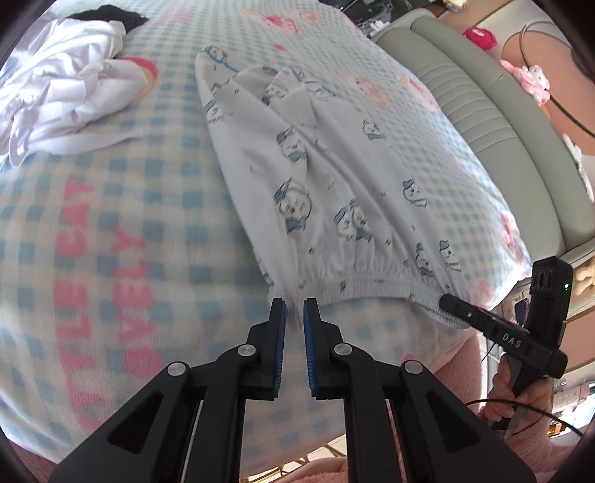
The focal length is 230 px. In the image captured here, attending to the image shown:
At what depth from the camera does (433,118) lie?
1.769 feet

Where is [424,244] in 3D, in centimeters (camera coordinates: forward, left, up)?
(21.0, -13.7, 0.2)

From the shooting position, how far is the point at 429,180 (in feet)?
1.228

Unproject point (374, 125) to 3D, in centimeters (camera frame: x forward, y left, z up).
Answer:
(37.4, -15.7, 23.1)

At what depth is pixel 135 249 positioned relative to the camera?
4.68 inches

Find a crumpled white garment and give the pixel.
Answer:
(63, 86)

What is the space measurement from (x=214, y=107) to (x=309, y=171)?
10.4 centimetres

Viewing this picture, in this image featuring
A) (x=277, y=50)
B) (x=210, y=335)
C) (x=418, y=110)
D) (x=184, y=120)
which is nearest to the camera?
(x=210, y=335)

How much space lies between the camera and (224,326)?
0.132m

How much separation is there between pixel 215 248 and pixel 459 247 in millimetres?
387

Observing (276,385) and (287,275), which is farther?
(287,275)

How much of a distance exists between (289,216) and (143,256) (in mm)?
103

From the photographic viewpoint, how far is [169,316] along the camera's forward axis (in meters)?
0.116

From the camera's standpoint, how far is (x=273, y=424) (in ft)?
0.397

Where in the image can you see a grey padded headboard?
[483, 111]

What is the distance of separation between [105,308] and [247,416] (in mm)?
109

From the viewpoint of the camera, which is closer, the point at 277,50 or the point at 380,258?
the point at 380,258

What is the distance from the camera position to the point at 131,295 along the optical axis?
0.107 m

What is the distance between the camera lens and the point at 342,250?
0.586 ft

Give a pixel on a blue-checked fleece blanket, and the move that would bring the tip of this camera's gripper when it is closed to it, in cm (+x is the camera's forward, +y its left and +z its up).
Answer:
(130, 222), offset (-0.8, 10.5, 5.0)
